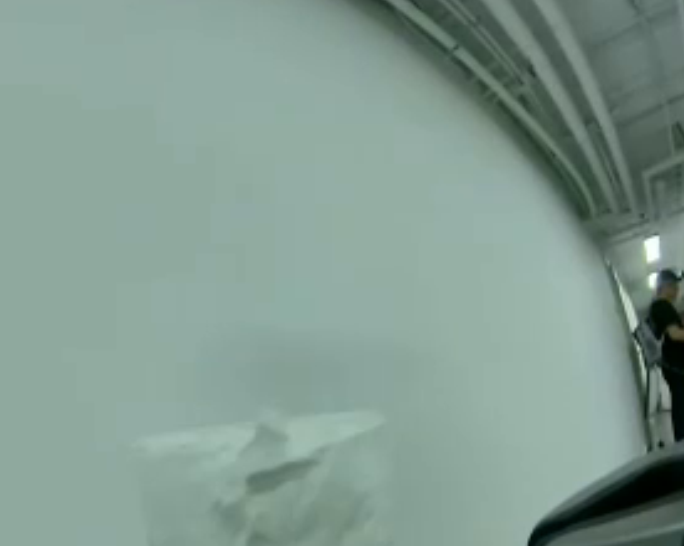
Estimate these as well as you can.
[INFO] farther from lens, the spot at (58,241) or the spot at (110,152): The spot at (110,152)
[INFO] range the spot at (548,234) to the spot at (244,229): 171.4 cm
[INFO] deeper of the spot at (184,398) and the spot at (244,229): The spot at (244,229)
